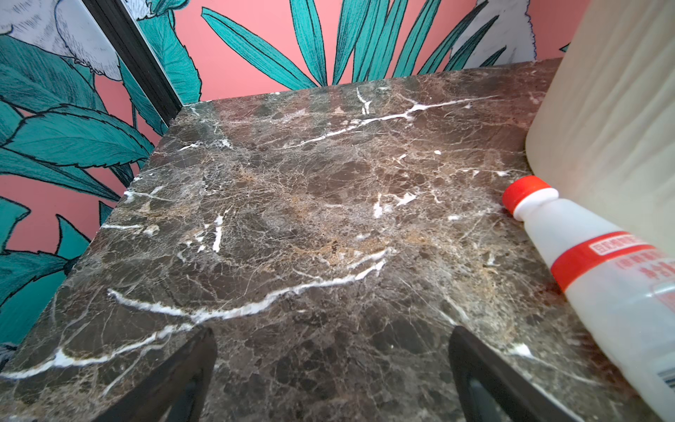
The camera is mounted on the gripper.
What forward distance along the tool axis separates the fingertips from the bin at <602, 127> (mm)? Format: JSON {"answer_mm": 98}
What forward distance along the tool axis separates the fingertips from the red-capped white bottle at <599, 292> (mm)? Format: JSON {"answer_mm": 29}
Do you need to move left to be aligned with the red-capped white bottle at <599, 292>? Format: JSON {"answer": false}
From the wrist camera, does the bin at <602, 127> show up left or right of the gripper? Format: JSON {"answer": "right"}
